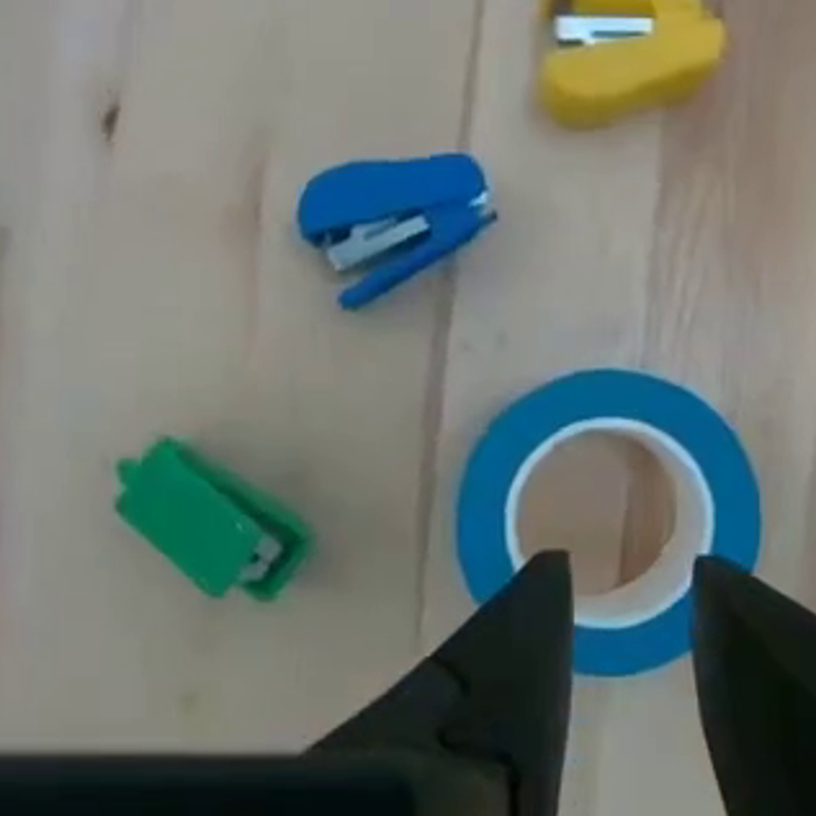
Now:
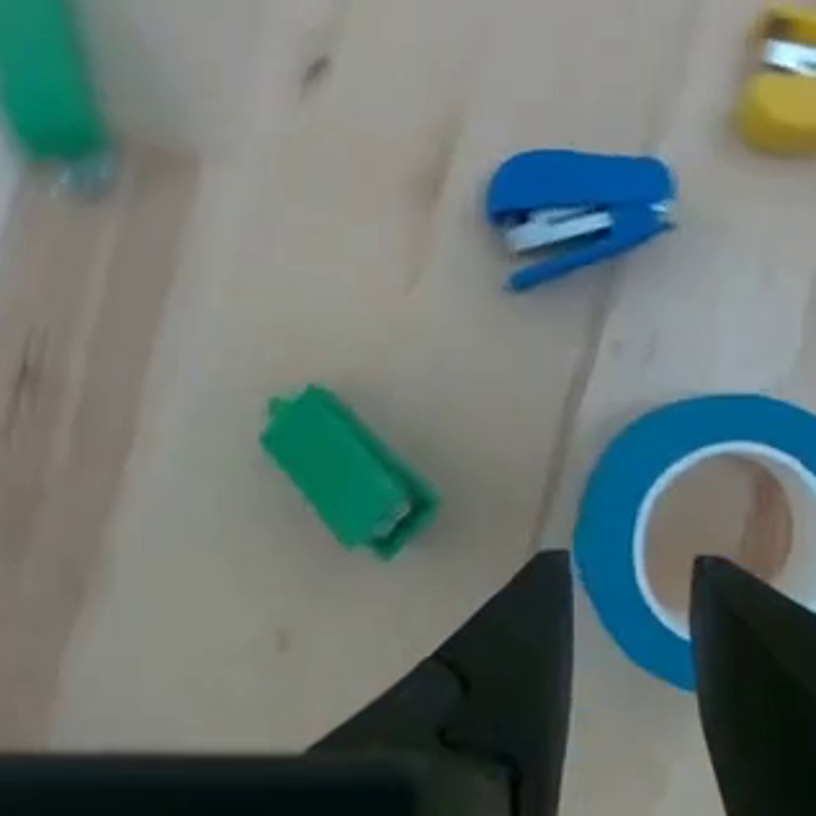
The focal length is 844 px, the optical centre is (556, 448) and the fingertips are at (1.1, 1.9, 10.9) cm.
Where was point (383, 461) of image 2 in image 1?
[245, 505]
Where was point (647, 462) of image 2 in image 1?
[511, 456]
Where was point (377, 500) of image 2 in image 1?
[242, 545]
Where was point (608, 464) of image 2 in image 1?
[477, 466]
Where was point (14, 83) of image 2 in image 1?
out of view
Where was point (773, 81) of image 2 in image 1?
[566, 57]
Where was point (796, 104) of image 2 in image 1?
[593, 76]
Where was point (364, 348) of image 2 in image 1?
[207, 393]
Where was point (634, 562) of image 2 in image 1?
[510, 558]
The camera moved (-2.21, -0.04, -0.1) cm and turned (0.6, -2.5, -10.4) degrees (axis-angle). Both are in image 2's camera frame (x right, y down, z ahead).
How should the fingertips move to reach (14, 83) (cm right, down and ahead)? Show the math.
Same point in image 1: out of view, so can't triangulate
Depth by eye ≈ 16.9 cm
Right of the camera ≈ -11.0 cm
Down from the camera ≈ -7.4 cm
From the fingertips = (right, down, depth) - fingertips = (-11.0, -7.4, 16.9) - (1.1, 1.9, 10.9) = (-12.1, -9.3, 6.0) cm
If I closed now, would that point be between the fingertips? no
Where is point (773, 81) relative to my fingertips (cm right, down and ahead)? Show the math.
Same point in image 1: (566, 57)
Lens distortion: small
Without the rotation = (566, 57) rotated by (-0.6, 2.5, 10.4) degrees = (672, 78)
Parallax in x = 672 - 773 = -101 px
Pixels from centre = 672 - 556 = 116 px
Depth = (focal length × move right - pixels from centre × move ahead) / parallax = (844 × (-2.21) - 116 × (-0.1)) / (-101) = (-1865.24 - (-11.6)) / (-101) = -1853.64 / (-101) = 18.4 cm
Right of the camera = (x - centre x) × depth / focal length = (773 - 556) × 18.4 / 844 = 4.7 cm
Down from the camera = (y - centre y) × depth / focal length = (81 - 448) × 18.4 / 844 = -8.0 cm
From the fingertips = (right, down, depth) - fingertips = (4.7, -8.0, 18.4) - (1.1, 1.9, 10.9) = (3.6, -9.9, 7.5) cm
If I closed now, would that point be between the fingertips? no
